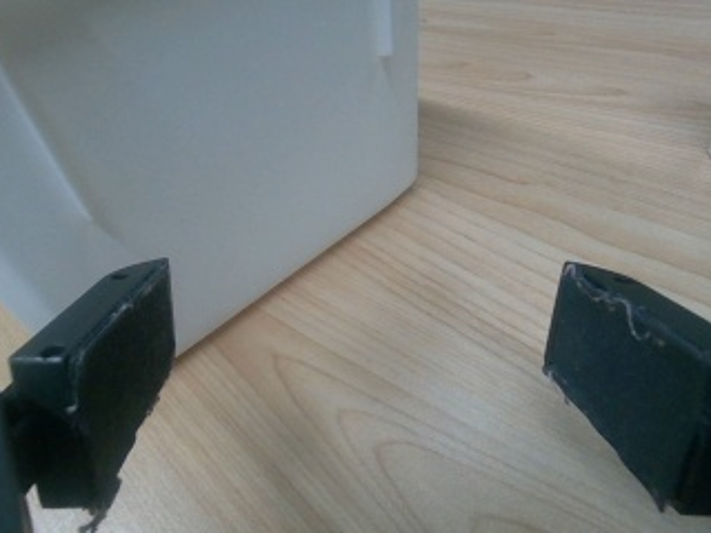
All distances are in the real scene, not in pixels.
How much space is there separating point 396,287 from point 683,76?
0.205m

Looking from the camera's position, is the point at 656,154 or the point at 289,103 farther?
the point at 656,154

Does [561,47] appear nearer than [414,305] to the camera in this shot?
No

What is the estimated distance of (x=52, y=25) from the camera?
0.089m

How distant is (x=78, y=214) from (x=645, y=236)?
0.185 meters

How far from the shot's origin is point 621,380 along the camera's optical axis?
0.082 metres

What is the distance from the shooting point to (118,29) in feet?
0.322

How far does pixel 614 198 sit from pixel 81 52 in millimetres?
191

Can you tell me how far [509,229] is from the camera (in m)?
0.193

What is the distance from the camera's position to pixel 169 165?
0.400 ft

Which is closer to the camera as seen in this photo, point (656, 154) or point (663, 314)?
point (663, 314)

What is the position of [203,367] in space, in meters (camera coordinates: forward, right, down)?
(0.159, -0.052, 0.034)

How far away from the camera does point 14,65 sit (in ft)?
0.286

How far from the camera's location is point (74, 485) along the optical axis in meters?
0.064

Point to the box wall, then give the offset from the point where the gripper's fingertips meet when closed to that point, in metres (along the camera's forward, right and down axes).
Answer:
(198, 123), offset (0.010, -0.039, -0.044)

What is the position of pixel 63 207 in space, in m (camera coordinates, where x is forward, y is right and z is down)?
(0.107, -0.068, -0.014)

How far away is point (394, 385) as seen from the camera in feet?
0.486

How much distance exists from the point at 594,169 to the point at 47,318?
0.693ft
